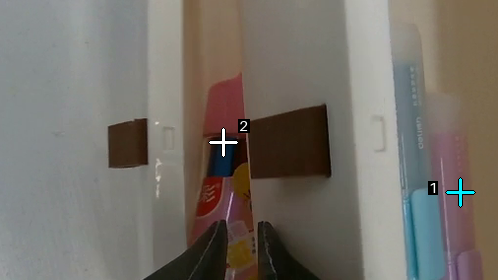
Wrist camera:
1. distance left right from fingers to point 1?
9.6 centimeters to the right
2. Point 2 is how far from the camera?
19.2 centimeters
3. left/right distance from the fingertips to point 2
1.1 centimeters to the left
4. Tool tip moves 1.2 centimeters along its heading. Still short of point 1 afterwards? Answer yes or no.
Yes
